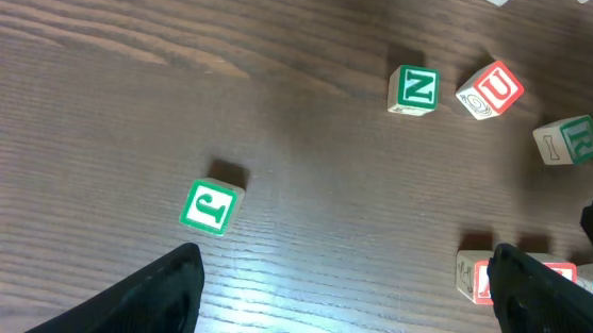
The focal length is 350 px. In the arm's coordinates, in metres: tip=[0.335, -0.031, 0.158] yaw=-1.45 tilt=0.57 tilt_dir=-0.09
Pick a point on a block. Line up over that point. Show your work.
Block: at (214, 199)
Going straight down, the gripper lands at: (312, 208)
Offset right in the image ≈ -0.065 m
Offset up in the image ≈ 0.008 m
Image right, in the arm's axes = (cos(yaw), sin(yaw)) = (cos(-1.45), sin(-1.45)) = (0.121, -0.993)
Image up, in the arm's axes = (-sin(yaw), cos(yaw)) = (0.993, 0.121)
Move = offset right × image right + offset up × image up = -0.065 × (0.121, -0.993) + 0.008 × (0.993, 0.121) = (0.000, 0.066) m
Goal = tip + move = (0.335, -0.031) + (0.000, 0.066) = (0.335, 0.035) m
Length of the move = √(0.000² + 0.066²) = 0.066 m
Already lined up (within 0.02 m)? 0.066 ≥ 0.02, so no
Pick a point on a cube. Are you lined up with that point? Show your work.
Cube: at (415, 81)
Going straight down, the gripper lands at: (312, 208)
Offset right in the image ≈ 0.070 m
Offset up in the image ≈ 0.091 m
Image right, in the arm's axes = (cos(yaw), sin(yaw)) = (cos(-1.45), sin(-1.45)) = (0.121, -0.993)
Image up, in the arm's axes = (-sin(yaw), cos(yaw)) = (0.993, 0.121)
Move = offset right × image right + offset up × image up = 0.070 × (0.121, -0.993) + 0.091 × (0.993, 0.121) = (0.099, -0.058) m
Goal = tip + move = (0.335, -0.031) + (0.099, -0.058) = (0.434, -0.089) m
Length of the move = √(0.099² + (-0.058)²) = 0.115 m
Lined up (within 0.02 m)? 0.115 ≥ 0.02, so no
